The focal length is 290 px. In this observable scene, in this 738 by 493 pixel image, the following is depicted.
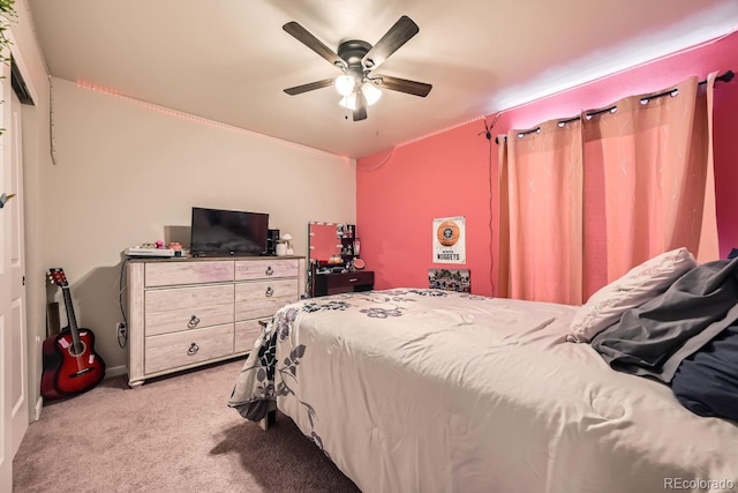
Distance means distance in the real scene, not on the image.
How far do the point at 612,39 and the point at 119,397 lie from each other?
423 centimetres

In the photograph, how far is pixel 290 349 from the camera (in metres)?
1.58

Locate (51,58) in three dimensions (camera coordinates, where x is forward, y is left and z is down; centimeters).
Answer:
(211, 228, -135)

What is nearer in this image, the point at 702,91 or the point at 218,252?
the point at 702,91

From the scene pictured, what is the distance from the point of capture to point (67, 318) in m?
2.32

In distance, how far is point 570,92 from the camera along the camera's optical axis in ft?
8.23

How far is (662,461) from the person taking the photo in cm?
57

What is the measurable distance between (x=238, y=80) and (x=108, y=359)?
2623 millimetres

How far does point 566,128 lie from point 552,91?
0.41m

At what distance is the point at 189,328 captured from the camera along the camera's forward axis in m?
2.54

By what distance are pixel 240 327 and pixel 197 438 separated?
1.22 meters

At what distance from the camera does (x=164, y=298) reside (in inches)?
94.9

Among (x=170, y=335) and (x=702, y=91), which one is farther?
(x=170, y=335)

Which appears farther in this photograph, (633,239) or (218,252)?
(218,252)

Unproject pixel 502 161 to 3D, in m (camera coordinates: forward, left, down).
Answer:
(2.83, -1.28, -0.82)

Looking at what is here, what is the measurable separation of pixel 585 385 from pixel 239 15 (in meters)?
2.37

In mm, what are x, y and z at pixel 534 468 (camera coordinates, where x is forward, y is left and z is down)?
(718, -405, 541)

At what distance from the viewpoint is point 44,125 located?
2.24 meters

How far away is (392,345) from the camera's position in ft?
3.74

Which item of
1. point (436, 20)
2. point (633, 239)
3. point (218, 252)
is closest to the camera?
point (436, 20)

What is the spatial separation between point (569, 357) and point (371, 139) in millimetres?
3269

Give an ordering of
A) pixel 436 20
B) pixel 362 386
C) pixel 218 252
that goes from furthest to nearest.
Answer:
pixel 218 252, pixel 436 20, pixel 362 386

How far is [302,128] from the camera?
333cm
